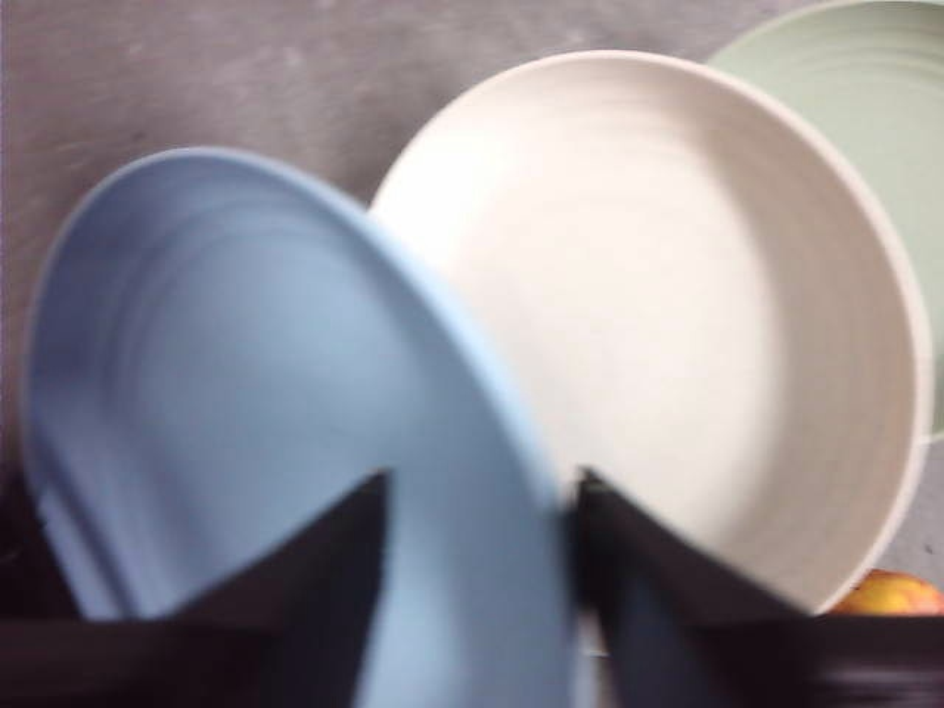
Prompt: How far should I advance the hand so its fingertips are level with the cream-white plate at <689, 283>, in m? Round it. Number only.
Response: 0.10

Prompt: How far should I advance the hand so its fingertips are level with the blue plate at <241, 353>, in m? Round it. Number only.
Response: 0.06

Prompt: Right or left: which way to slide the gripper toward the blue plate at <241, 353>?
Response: left

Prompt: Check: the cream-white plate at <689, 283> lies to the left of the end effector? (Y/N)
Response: N.

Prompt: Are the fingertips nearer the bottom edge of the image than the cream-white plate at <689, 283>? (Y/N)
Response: Y.

